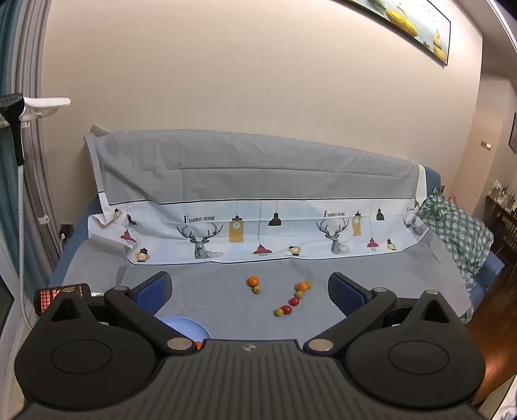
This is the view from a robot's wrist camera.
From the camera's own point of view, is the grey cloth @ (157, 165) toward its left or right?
left
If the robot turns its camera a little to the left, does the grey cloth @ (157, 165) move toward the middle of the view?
yes
